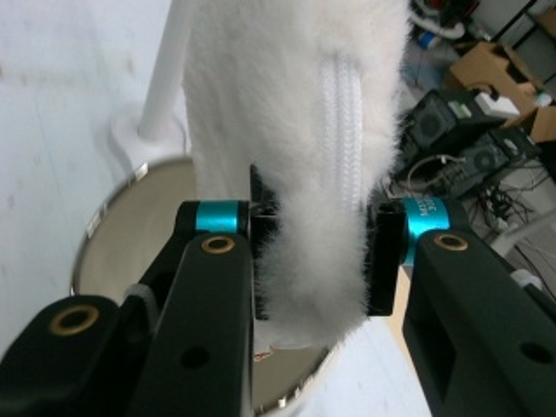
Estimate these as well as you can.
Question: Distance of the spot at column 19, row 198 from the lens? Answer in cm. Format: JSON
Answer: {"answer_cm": 23.6}

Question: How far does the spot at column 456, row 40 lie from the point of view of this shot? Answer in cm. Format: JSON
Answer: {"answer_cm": 261.6}

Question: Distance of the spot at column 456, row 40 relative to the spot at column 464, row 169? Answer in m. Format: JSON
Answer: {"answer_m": 1.586}

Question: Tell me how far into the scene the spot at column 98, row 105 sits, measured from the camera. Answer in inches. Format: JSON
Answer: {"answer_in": 11.8}

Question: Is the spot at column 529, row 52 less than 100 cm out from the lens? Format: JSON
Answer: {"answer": false}

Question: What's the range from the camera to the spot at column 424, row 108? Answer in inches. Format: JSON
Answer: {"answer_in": 54.9}

